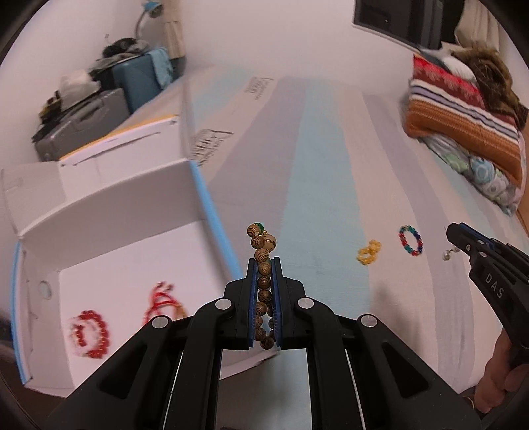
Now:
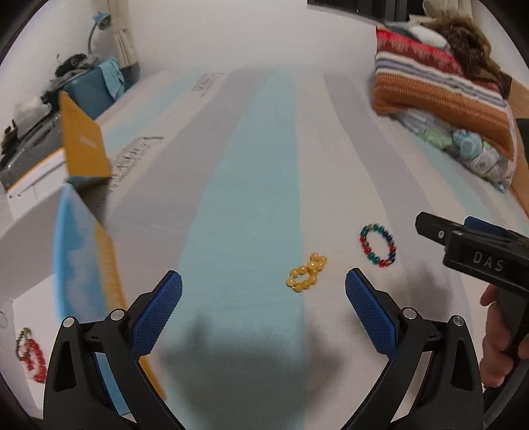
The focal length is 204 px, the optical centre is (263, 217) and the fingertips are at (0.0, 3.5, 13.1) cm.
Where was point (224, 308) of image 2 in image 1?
[316, 273]
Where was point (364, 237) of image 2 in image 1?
[402, 234]
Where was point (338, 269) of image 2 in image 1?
[387, 253]
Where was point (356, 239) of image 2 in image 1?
[397, 234]
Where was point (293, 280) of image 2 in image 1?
[361, 256]
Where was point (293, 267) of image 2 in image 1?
[360, 247]
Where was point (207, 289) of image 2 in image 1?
[303, 258]
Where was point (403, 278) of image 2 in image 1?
[427, 265]
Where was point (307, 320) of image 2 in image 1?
[373, 285]
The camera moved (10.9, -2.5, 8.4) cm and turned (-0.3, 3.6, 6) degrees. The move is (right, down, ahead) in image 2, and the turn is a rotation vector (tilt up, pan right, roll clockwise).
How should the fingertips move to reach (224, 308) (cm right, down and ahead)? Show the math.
Match in image 1: (316, 273)
Lens distortion: too large to triangulate
Estimated depth ≈ 19.7 cm
Right of the camera ≈ -4.0 cm
Down from the camera ≈ 9.6 cm
Offset = (right, down, depth) - fingertips = (-4.0, 9.6, 19.7) - (0.0, 3.5, 13.1) = (-4.0, 6.1, 6.6) cm
Between the fingers? no
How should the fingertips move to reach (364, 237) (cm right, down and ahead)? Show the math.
Match in image 1: (402, 234)
Lens distortion: too large to triangulate
Estimated depth ≈ 25.7 cm
Right of the camera ≈ 14.1 cm
Down from the camera ≈ 2.8 cm
Offset = (right, down, depth) - fingertips = (14.1, 2.8, 25.7) - (0.0, 3.5, 13.1) = (14.1, -0.7, 12.6) cm
Between the fingers? no
